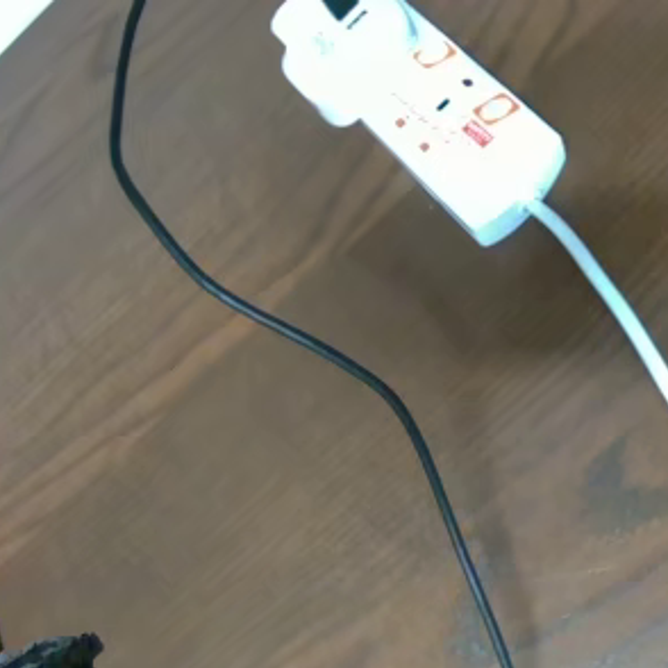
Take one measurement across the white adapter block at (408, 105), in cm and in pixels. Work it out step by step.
Actual size: about 6.5 cm
Endpoints: (381, 140), (456, 46)
Size in pixels = sqrt((456 - 381)^2 + (140 - 46)^2) = 120 px
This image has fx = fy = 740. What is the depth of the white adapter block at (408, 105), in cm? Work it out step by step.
Distance from the camera = focal length * actual size / size in pixels = 740 * 6.5 / 120 = 40.1 cm
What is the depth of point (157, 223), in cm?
46.0
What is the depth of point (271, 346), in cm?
41.8
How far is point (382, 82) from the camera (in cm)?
39.1
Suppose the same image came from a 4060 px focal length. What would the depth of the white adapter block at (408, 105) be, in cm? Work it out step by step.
Distance from the camera = focal length * actual size / size in pixels = 4060 * 6.5 / 120 = 219.9 cm
